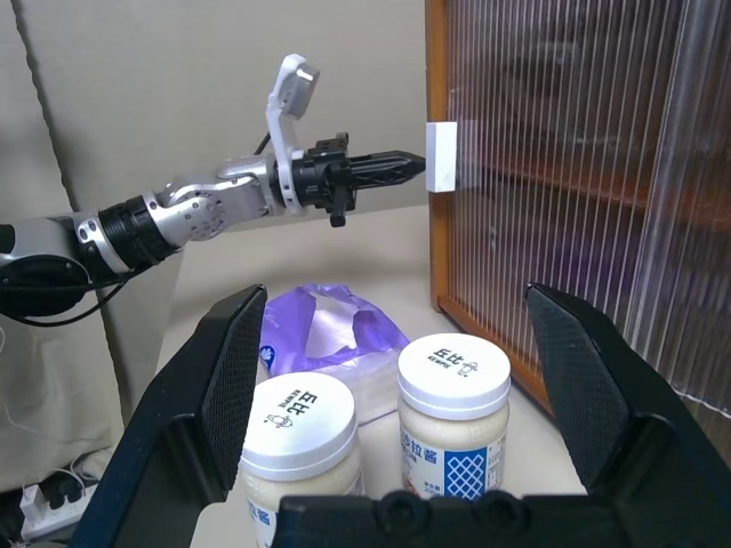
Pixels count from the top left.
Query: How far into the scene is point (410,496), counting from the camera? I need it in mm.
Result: roughly 62 millimetres
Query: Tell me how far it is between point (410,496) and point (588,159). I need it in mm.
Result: roughly 223 millimetres
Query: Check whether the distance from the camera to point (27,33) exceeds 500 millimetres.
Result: yes
